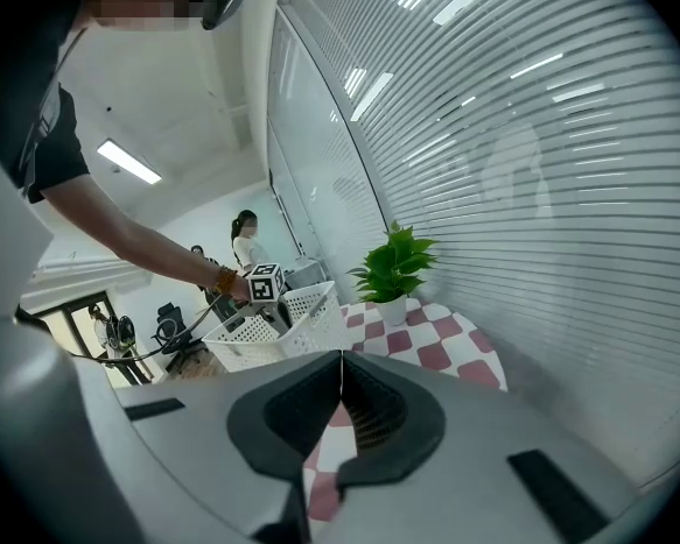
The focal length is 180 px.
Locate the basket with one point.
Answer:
[310, 322]

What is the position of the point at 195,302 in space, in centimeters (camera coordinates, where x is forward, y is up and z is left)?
(288.0, -60.5, 282.1)

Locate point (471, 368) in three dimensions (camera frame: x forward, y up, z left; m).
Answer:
(0.302, -0.213, -0.285)

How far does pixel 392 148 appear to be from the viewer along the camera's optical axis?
44.2cm

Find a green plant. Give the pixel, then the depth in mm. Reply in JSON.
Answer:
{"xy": [393, 270], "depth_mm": 465}

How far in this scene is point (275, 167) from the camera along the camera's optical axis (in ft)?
6.32

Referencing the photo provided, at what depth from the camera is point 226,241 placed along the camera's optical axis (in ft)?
9.88

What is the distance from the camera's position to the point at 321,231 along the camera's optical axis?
1.41 meters

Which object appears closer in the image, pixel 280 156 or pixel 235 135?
pixel 280 156

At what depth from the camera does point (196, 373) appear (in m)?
2.02

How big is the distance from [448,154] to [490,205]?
0.487ft

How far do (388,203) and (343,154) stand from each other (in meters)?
0.30

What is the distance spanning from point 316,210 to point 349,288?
672 millimetres

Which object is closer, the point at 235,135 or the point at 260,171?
the point at 235,135

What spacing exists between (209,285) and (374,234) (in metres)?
0.62

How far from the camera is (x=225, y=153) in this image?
273.7 cm

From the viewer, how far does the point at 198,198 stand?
2.71 meters

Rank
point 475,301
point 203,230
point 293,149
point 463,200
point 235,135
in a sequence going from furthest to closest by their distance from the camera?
1. point 203,230
2. point 235,135
3. point 293,149
4. point 475,301
5. point 463,200

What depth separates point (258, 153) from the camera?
282.8 centimetres
